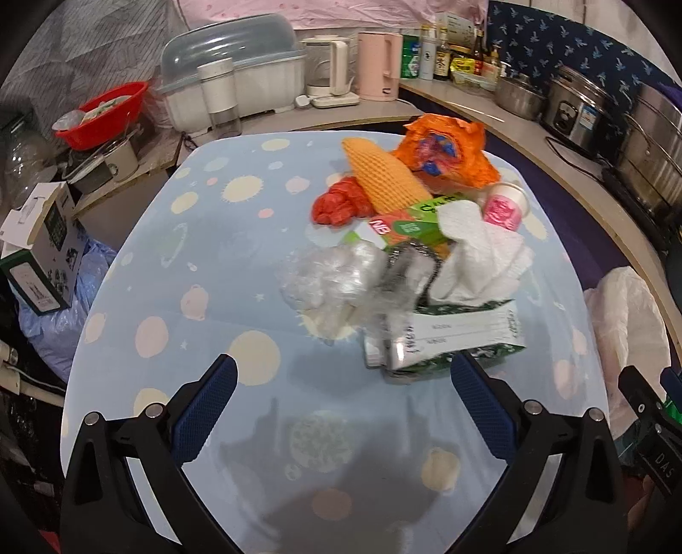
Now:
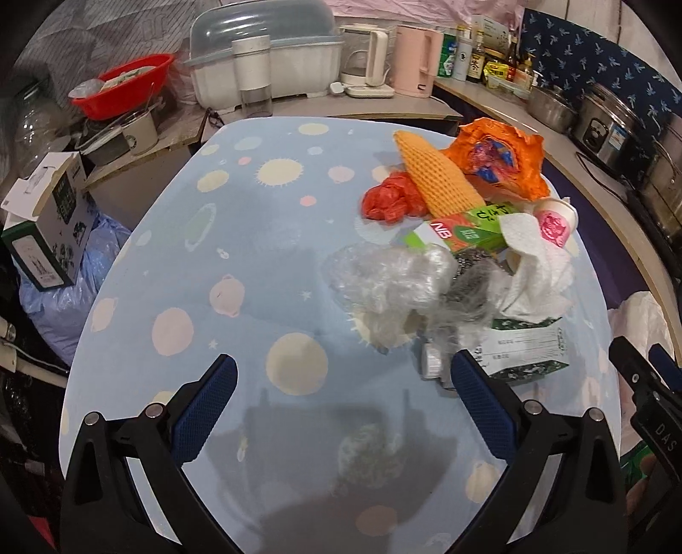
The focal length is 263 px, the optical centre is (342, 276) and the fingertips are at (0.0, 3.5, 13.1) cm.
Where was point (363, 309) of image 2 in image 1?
[306, 305]
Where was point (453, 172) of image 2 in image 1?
[399, 171]
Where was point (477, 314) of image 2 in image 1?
[400, 300]
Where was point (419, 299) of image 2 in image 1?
[346, 291]
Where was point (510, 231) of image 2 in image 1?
[447, 219]
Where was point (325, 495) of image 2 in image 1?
[281, 478]
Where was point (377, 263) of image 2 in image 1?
[312, 262]
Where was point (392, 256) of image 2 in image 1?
[326, 254]
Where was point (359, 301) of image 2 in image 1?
[300, 298]
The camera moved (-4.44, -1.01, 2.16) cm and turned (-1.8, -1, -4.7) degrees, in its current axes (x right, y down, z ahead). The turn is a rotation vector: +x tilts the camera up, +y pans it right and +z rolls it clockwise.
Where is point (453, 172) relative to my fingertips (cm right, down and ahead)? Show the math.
Same point in image 1: (399, 171)
Lens distortion: too large to triangulate
Depth ≈ 26.3 cm
Right of the camera ≈ 12.7 cm
Down from the camera ≈ -11.8 cm
Offset = (right, down, depth) - fingertips = (12.7, -11.8, 26.3) - (0.0, 3.5, 13.1) = (12.7, -15.3, 13.2) cm
Between the fingers? no
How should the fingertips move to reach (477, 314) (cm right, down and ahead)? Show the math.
Same point in image 1: (400, 300)
Lens distortion: too large to triangulate
Depth ≈ 16.3 cm
Right of the camera ≈ 9.4 cm
Down from the camera ≈ 2.6 cm
Offset = (right, down, depth) - fingertips = (9.4, 2.6, 16.3) - (0.0, 3.5, 13.1) = (9.4, -0.9, 3.2) cm
Between the fingers? no
